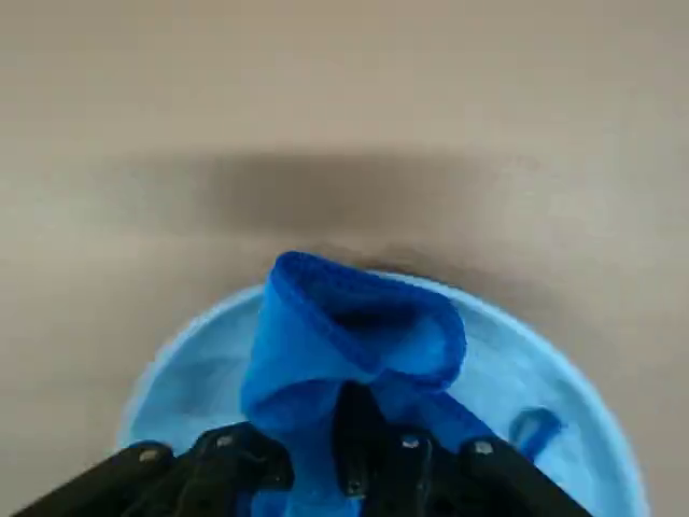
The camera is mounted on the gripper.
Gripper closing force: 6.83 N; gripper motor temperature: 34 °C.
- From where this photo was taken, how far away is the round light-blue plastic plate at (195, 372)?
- 169 millimeters.
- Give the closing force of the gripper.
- 6.83 N
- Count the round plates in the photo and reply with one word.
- One
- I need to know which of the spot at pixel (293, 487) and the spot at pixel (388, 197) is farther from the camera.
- The spot at pixel (388, 197).
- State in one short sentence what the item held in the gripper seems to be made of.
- It seems to be made of soft fabric.
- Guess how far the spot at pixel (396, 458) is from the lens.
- 93 millimeters.
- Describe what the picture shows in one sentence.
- A black gripper holds a bunched-up blue cloth over a round light-blue plate on a pale beige surface.
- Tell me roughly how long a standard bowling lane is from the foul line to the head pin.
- About 18 metres (60 feet)
